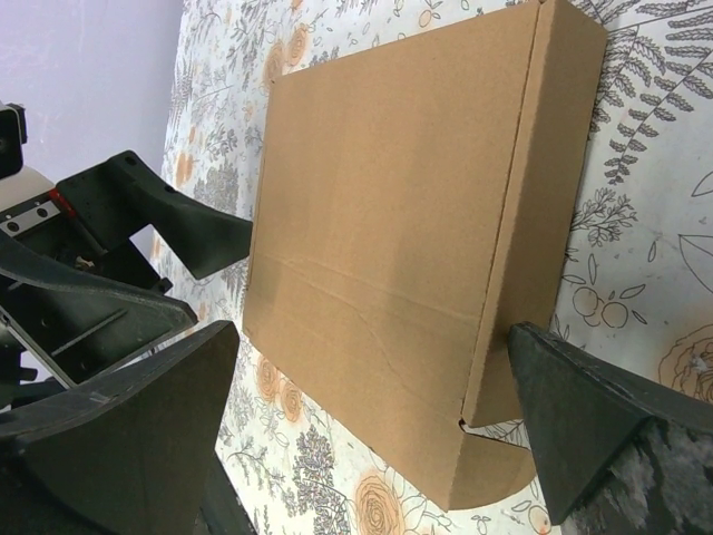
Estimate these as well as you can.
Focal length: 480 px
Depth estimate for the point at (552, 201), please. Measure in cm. 15.0cm
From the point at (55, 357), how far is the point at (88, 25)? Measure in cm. 59.1cm
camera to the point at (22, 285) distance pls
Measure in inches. 9.8in
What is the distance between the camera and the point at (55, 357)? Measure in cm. 25.1cm
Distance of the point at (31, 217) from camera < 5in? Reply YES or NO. NO
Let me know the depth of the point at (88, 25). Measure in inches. 26.0in
